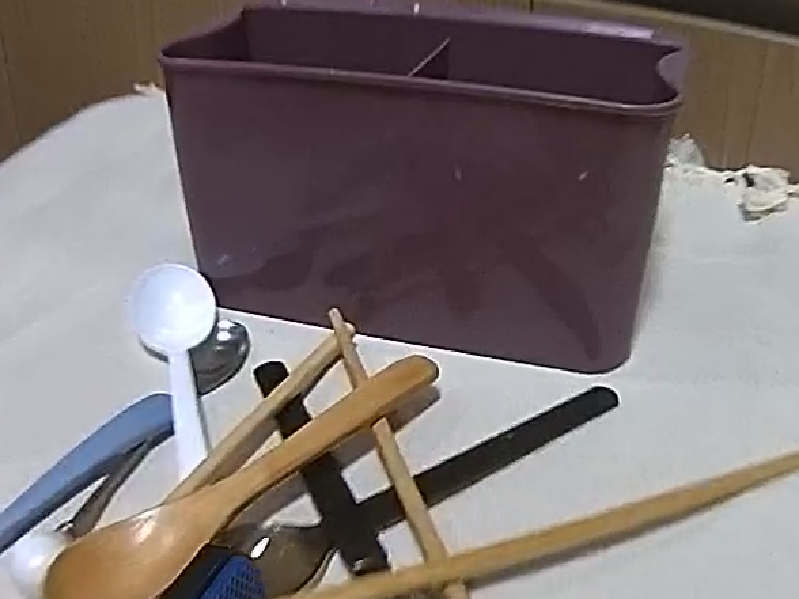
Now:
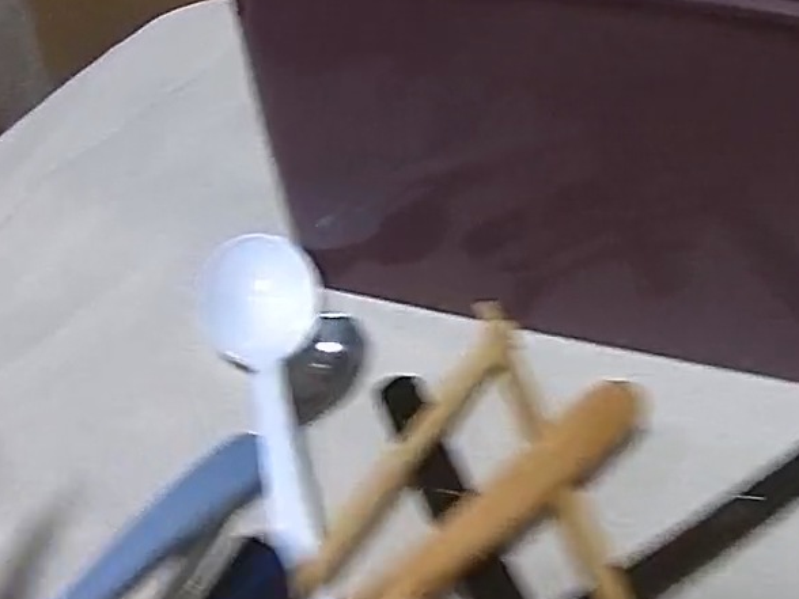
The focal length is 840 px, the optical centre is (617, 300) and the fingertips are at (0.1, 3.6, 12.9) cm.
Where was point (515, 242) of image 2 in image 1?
[363, 276]
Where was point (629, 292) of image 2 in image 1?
[443, 309]
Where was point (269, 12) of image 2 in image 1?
[191, 101]
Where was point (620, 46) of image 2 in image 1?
[418, 124]
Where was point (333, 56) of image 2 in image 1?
[235, 136]
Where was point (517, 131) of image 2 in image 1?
[364, 193]
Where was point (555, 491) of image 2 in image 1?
[371, 424]
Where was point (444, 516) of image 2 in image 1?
[290, 435]
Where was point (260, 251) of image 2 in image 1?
[174, 276]
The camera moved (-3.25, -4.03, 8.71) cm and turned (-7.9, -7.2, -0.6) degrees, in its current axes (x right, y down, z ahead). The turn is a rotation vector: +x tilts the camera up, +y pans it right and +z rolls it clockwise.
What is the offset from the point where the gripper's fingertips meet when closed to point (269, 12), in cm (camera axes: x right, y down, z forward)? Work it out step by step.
In image 1: (191, 101)
Lens distortion: too large to triangulate
Depth ~ 18.4 cm
Right of the camera ~ -8.5 cm
Down from the camera ~ -7.0 cm
From the fingertips = (right, down, depth) - fingertips = (-8.5, -7.0, 18.4) - (0.1, 3.6, 12.9) = (-8.6, -10.6, 5.5) cm
Would closing now pinch that exact spot? no
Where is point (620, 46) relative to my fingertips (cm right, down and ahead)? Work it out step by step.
In image 1: (418, 124)
Lens distortion: too large to triangulate
Depth ~ 17.1 cm
Right of the camera = (x - centre x) * depth / focal length = (620 - 617) * 17.1 / 840 = 0.1 cm
Down from the camera = (y - centre y) * depth / focal length = (46 - 300) * 17.1 / 840 = -5.2 cm
From the fingertips = (right, down, depth) - fingertips = (0.1, -5.2, 17.1) - (0.1, 3.6, 12.9) = (0.0, -8.8, 4.2) cm
Would closing now pinch that exact spot? no
